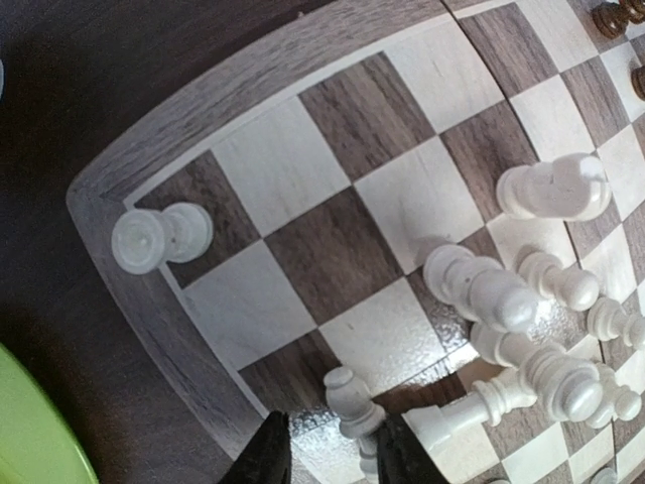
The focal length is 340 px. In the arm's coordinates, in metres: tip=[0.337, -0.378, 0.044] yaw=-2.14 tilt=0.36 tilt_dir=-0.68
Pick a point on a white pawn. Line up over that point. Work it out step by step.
White pawn: pixel (348, 398)
Going straight down, the gripper lands at: (335, 423)
Offset right in the image: about 0.004 m
Offset up in the image: about 0.009 m
Image right, in the arm's axes = (cos(yaw), sin(yaw)) = (cos(-2.14), sin(-2.14)) = (-0.539, -0.842)
Image up, in the arm's axes = (-sin(yaw), cos(yaw)) = (0.842, -0.539)
Move = offset right * image right + offset up * image up = 0.004 * (-0.539, -0.842) + 0.009 * (0.842, -0.539) = (0.005, -0.008) m
Goal = tip + move = (0.337, -0.378) + (0.005, -0.008) = (0.342, -0.386) m
Distance to move = sqrt(0.005^2 + (-0.008)^2) = 0.009 m
Lined up already (within 0.02 m)? 0.009 < 0.02, so yes
